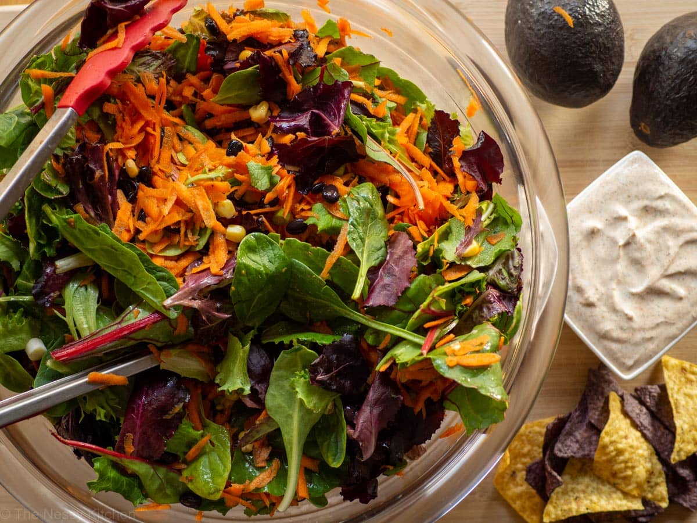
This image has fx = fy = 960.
Q1. What is the length of the baby spinach leaf at [290, 412] at its widest or tallest, whichever is longer in millimetres? Answer in a sentence.
A1. Along its longest axis, the baby spinach leaf at [290, 412] measures 68 millimeters.

Q2. Please compare the yellow tortilla chip at [628, 457] and the baby spinach leaf at [290, 412] and say which is nearer to the camera. Answer in a sentence.
A2. Between the yellow tortilla chip at [628, 457] and the baby spinach leaf at [290, 412], the lens is nearest to the baby spinach leaf.

Q3. how far between the baby spinach leaf at [290, 412] and the shredded carrot at [336, 251]
[millimetres] Reply in plain English.
A3. Straight-line distance, the baby spinach leaf at [290, 412] to the shredded carrot at [336, 251]: 73 millimeters.

Q4. At what distance from the camera does the shredded carrot at [336, 251] appear in millimetres? Answer in a sentence.
A4. The camera's distance to the shredded carrot at [336, 251] comes out to 422 millimeters.

Q5. What's the physical length of the yellow tortilla chip at [628, 457] in millimetres? Answer in a sentence.
A5. Tip to tip, the yellow tortilla chip at [628, 457] measures about 70 millimeters.

